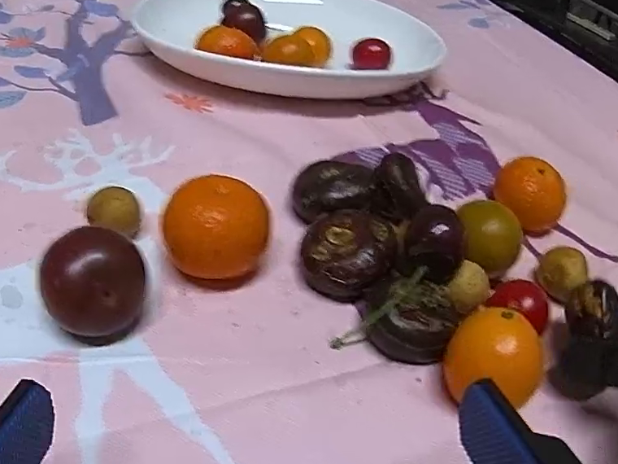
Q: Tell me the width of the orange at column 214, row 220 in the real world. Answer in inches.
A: 1.6
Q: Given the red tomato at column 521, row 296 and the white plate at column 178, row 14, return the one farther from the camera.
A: white plate
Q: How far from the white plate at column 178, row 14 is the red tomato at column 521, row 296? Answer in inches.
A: 14.4
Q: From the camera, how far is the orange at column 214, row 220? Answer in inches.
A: 7.4
